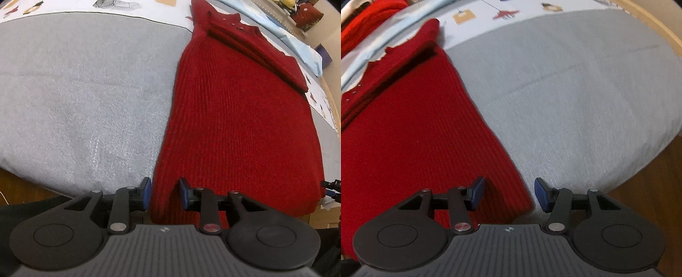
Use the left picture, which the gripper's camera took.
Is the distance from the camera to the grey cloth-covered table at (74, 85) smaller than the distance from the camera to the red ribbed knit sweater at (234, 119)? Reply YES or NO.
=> YES
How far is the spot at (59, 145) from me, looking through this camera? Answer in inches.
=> 6.2 inches
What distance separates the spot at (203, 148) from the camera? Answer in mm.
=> 194 millimeters
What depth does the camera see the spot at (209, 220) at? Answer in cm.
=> 6.6 centimeters
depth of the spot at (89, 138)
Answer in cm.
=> 17.1 centimeters
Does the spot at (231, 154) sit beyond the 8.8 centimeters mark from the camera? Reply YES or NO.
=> YES
